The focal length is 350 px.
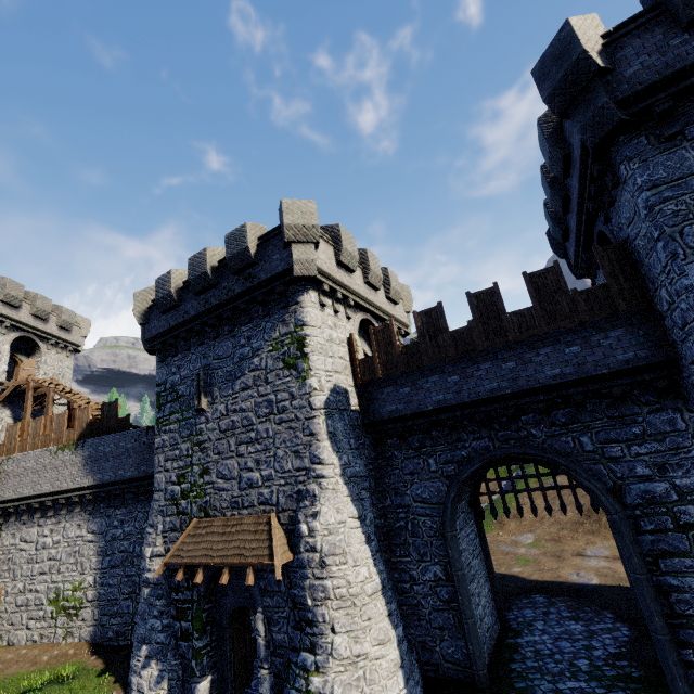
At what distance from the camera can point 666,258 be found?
319 inches

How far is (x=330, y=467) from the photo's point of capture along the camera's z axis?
1145 cm

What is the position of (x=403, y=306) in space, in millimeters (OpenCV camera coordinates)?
(3543, -2531, 21594)

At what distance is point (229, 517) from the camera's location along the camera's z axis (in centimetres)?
1295

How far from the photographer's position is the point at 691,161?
7.86 m

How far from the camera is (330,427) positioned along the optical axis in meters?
12.0

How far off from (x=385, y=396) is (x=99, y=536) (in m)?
17.7

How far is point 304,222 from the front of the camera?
13227 millimetres

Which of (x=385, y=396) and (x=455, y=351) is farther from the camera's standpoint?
(x=385, y=396)

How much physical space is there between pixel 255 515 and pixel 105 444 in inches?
497

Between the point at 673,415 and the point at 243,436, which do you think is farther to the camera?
the point at 243,436

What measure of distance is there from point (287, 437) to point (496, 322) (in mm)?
8270

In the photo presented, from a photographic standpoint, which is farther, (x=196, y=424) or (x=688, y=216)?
(x=196, y=424)

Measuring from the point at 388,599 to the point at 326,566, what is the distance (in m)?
2.43

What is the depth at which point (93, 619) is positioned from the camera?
57.6 ft

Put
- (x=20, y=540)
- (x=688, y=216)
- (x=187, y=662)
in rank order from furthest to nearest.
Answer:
(x=20, y=540) > (x=187, y=662) > (x=688, y=216)

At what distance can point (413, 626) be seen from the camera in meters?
12.1

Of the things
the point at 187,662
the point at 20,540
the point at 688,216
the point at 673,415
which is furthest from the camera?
the point at 20,540

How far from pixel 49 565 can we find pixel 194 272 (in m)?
18.5

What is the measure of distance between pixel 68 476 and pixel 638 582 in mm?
25792

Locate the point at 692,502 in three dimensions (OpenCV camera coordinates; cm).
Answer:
(908, 409, 912)

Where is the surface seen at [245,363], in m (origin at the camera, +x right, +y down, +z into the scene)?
(-4.15, 0.69, 14.19)

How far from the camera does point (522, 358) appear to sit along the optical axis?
37.5 ft
